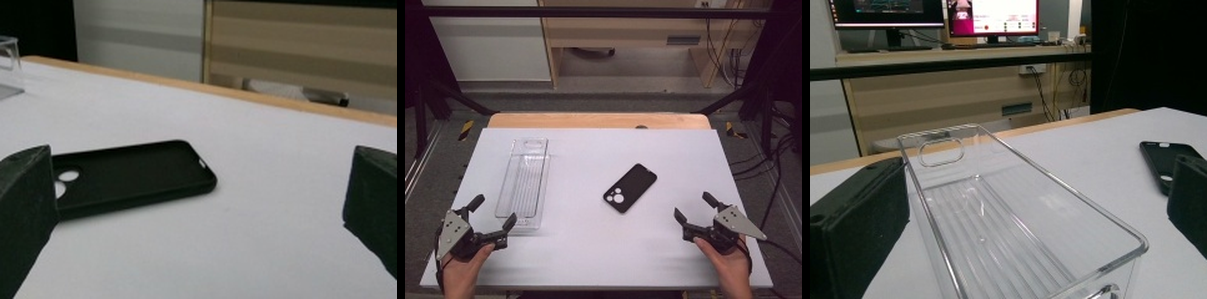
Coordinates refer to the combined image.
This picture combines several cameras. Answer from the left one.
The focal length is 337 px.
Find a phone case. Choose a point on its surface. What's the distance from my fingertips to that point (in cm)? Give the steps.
Where the fingertips would meet: at (195, 158), depth ≈ 11.2 cm
Phone case: at (127, 178), depth ≈ 28.2 cm
Ahead = object depth - fingertip depth = 28.2 - 11.2 = 17.0 cm
Right of the fingertips ≈ -4.4 cm
Down from the fingertips ≈ 2.7 cm
Straight-line distance = √(ahead² + right² + down²) = √(17.0² + (-4.4)² + 2.7²) = 17.8 cm
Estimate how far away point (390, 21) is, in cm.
116.3
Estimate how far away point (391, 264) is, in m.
0.080
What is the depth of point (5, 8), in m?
1.367
